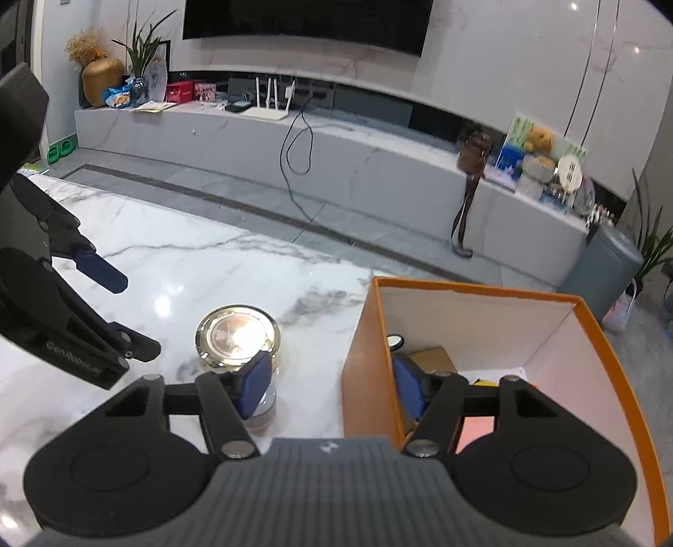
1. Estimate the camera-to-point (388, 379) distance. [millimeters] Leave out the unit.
148
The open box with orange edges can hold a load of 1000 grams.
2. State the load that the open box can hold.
The open box can hold a load of 1000 grams.
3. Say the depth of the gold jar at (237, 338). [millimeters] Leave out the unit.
255
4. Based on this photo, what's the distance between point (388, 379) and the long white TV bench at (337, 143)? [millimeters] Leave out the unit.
1185
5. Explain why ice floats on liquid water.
Ice floats because it is less dense than liquid water.
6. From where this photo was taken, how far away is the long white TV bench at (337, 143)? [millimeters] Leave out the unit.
1170
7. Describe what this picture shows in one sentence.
Black robot grippers are at a white marble-look table holding a metal-lidded container and an open orange-edged box, with a long ledge, plants and a wall-mounted screen in the background.
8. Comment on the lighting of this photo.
Bright indoor light with some reflections
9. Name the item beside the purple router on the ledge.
The router on the ledge is white, not purple.
